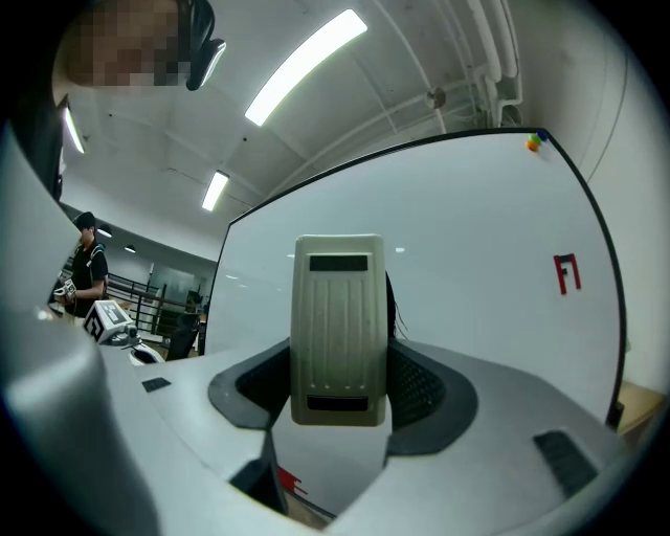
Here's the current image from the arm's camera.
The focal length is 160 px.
Is the eraser at (337, 328) nearer the camera than pixel (202, 243), or is it the reverse? Answer: The eraser at (337, 328)
When you look at this photo, can you tell me which of the two, pixel (464, 321) or pixel (439, 141), is positioned farther away from the camera that took it? Answer: Pixel (439, 141)
Tell me: pixel (467, 260) or pixel (433, 213), which is nearer the camera? Answer: Pixel (467, 260)
